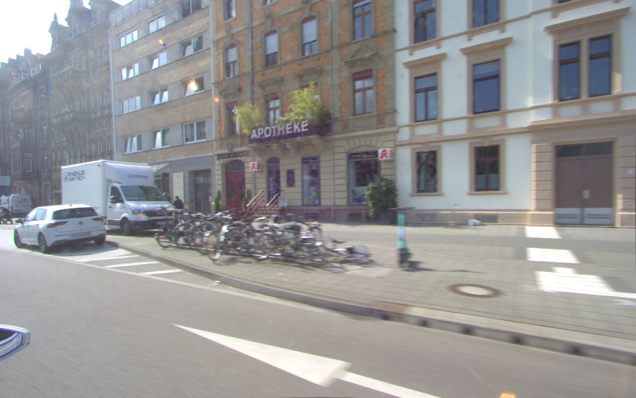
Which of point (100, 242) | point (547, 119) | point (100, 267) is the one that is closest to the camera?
point (100, 267)

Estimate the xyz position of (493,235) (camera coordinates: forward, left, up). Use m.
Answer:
(11.55, -6.23, -1.03)

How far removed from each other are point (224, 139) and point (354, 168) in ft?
30.0

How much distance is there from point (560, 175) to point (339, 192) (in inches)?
382

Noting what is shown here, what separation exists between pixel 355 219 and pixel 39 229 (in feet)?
42.4

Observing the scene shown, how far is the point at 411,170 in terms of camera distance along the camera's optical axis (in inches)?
648

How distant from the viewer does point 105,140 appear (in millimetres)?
30771

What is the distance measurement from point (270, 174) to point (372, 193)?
1059 centimetres

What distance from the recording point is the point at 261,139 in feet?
67.5

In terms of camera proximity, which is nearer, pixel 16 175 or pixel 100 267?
pixel 100 267

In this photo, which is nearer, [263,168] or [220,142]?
[263,168]

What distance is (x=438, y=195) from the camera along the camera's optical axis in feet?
49.8

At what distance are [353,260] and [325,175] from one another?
10.6m

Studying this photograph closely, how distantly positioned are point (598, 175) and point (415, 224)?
7.05 m

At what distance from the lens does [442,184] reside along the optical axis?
49.4ft

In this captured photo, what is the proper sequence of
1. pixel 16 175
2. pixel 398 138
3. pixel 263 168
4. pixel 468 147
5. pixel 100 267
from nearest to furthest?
pixel 100 267
pixel 468 147
pixel 398 138
pixel 263 168
pixel 16 175

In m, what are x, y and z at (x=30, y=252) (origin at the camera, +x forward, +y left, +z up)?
(10.71, 9.50, -1.49)

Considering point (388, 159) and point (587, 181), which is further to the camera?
point (388, 159)

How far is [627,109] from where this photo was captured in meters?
11.6

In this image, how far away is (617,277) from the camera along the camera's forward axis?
578 centimetres

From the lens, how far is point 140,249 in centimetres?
965

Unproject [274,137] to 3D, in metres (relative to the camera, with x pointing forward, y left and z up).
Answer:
(18.96, 2.57, 3.78)

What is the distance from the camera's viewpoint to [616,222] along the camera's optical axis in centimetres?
1173
